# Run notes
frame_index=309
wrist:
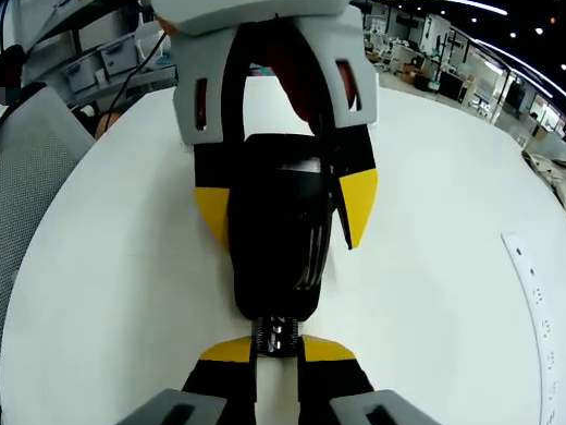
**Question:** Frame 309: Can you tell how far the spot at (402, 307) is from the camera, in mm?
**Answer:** About 133 mm.

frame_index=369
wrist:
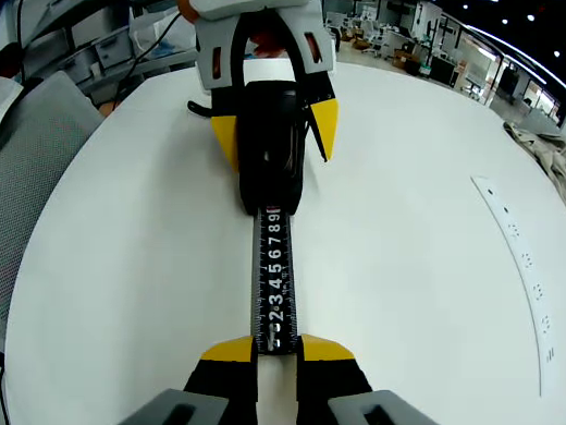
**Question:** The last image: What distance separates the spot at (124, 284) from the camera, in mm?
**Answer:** About 134 mm.

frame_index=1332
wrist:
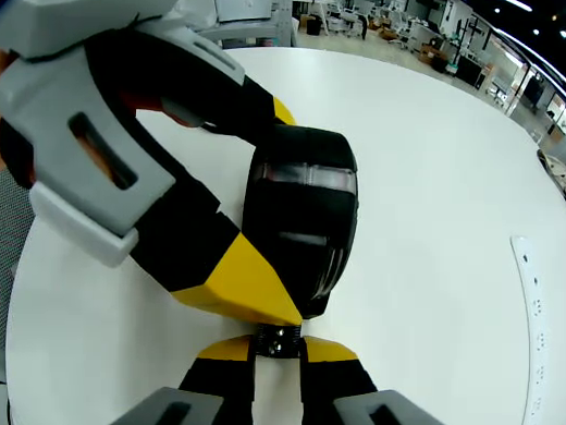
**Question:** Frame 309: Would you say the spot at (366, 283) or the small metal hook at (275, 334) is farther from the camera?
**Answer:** I think the spot at (366, 283).

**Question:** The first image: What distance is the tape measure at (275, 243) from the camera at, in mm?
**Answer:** Somewhere near 89 mm.

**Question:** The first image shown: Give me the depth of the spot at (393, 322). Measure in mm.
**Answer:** 126 mm, roughly.

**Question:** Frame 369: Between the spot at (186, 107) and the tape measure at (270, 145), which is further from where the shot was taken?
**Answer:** The spot at (186, 107), I'd say.

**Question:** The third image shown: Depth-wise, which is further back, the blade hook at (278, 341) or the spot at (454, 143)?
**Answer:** The spot at (454, 143), by depth.

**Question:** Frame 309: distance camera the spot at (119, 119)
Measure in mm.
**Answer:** Its depth is about 346 mm.

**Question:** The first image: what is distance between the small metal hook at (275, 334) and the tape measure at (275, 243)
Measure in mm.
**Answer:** The distance is about 51 mm.

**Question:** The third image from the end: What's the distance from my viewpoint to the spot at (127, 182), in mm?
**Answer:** Its depth is about 211 mm.

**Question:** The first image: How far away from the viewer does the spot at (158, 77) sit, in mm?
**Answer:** Somewhere near 792 mm.

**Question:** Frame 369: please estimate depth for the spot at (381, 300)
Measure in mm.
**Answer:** About 136 mm from the camera.

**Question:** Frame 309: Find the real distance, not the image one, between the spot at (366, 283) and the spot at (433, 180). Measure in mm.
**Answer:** Somewhere around 172 mm.

